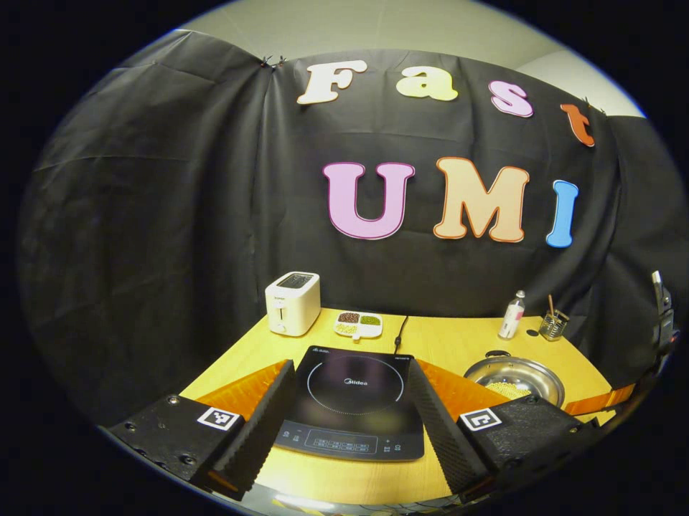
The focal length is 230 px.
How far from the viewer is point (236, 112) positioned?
63.0 cm

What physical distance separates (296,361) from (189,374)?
0.442 metres

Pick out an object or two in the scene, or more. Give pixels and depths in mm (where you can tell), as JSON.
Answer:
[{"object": "white toaster", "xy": [292, 303], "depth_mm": 579}, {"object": "small bottle", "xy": [512, 314], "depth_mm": 547}, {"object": "pot", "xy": [514, 378], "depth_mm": 349}, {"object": "cooktop", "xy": [353, 408], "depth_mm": 312}, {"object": "black cord", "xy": [398, 337]}, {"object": "stick", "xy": [550, 304]}]

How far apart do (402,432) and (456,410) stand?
11.68 inches

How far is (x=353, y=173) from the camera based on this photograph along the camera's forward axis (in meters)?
0.718

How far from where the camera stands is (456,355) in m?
0.527

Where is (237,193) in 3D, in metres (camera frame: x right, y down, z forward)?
(-0.397, -0.270, 0.752)

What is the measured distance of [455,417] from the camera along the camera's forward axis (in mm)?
65

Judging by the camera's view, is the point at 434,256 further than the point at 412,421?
Yes

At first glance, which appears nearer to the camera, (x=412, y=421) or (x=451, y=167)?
(x=412, y=421)

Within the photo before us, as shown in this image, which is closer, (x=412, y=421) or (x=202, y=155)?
(x=412, y=421)

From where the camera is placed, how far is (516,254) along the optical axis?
653mm

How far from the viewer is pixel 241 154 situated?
2.355 ft

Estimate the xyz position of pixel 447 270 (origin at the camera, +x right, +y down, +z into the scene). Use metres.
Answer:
(0.353, 0.048, 0.729)

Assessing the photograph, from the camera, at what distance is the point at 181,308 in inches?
22.10

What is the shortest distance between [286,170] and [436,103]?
2.035ft

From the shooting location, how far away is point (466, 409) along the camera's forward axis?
0.228ft

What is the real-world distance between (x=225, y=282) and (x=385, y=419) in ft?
2.343
